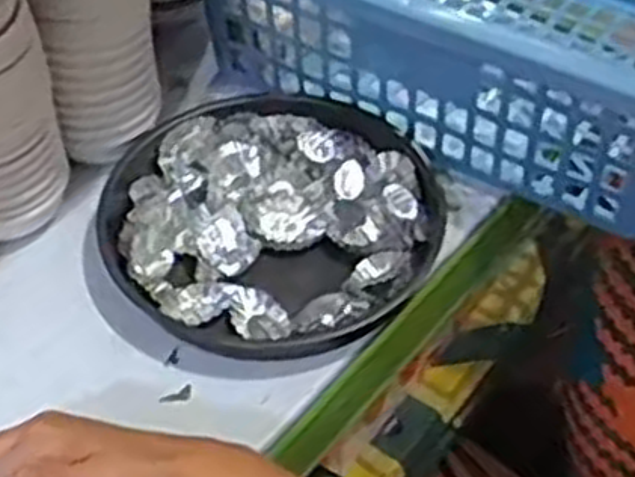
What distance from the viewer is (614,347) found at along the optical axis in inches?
30.35

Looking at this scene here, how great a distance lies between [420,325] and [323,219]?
9.3 cm

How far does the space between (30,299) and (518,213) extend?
1.085ft

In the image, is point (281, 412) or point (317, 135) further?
point (317, 135)

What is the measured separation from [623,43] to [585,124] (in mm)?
225

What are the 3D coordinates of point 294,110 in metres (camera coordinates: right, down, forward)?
(-0.016, -0.089, 0.752)

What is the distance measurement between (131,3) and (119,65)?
0.132 feet

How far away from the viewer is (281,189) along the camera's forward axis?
72.5cm

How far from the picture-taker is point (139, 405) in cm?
62.4

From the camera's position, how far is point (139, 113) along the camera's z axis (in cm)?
73.1

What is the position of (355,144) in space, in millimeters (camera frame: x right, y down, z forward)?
(26, -65, 739)

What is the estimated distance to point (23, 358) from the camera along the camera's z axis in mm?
640

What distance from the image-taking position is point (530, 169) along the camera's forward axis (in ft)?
2.320

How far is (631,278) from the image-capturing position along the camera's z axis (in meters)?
0.733

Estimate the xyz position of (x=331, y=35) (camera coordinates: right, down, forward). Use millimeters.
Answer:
(9, -135, 718)

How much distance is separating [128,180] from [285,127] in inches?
4.44

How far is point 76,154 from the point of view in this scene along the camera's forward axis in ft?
2.346

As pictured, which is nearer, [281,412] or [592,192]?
[281,412]

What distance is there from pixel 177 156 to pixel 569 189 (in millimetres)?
264

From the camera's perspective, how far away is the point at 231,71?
80.1 cm
